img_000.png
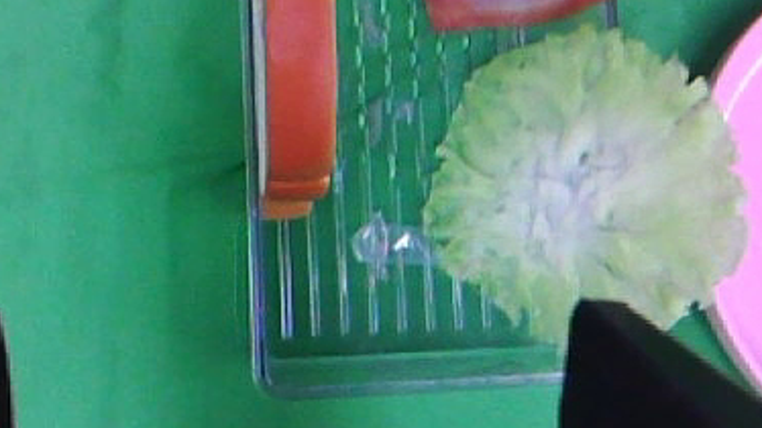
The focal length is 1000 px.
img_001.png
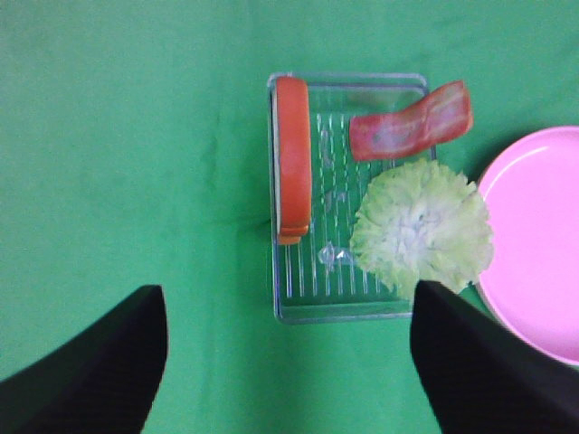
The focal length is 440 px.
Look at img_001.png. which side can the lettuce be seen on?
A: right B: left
A: right
